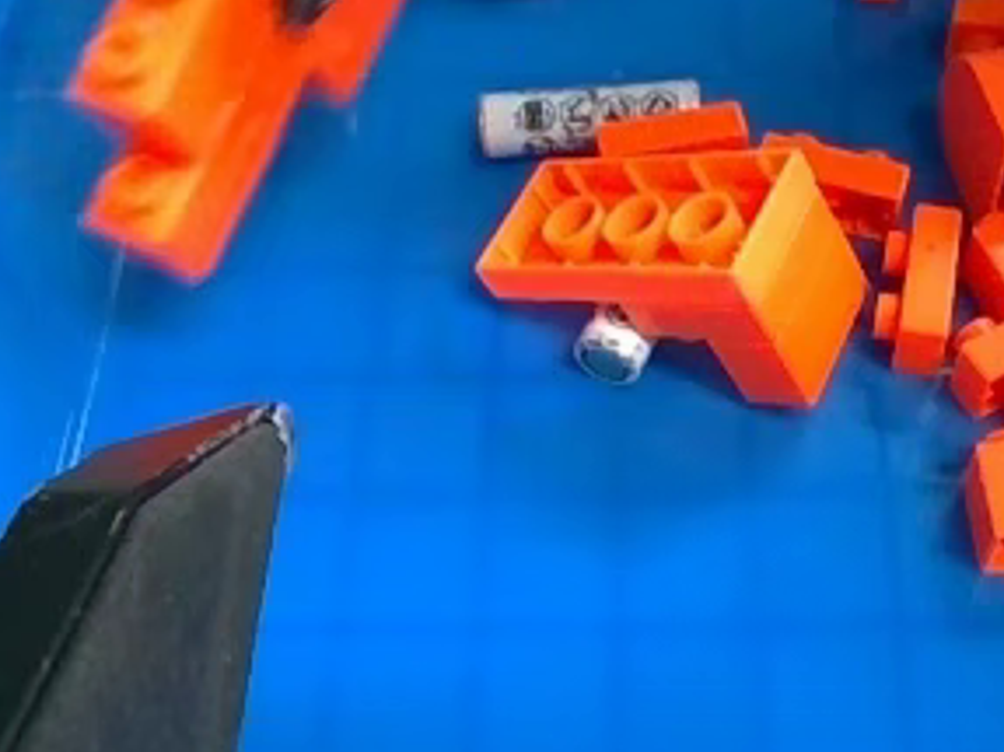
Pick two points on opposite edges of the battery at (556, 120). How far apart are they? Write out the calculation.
Actual span ≈ 3.9 cm
Endpoints: (476, 127), (661, 113)
Span in the image = √((661 − 476)² + (127 − 113)²) = 186 px
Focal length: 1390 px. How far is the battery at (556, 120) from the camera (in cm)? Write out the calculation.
Distance = focal length × actual span ÷ span in the image = 1390 × 3.9 ÷ 186 = 29.1 cm
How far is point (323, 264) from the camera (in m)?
0.281
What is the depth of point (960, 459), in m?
0.248
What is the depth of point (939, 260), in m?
0.252
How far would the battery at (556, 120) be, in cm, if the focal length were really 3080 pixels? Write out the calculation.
Distance = focal length × actual span ÷ span in the image = 3080 × 3.9 ÷ 186 = 64.6 cm
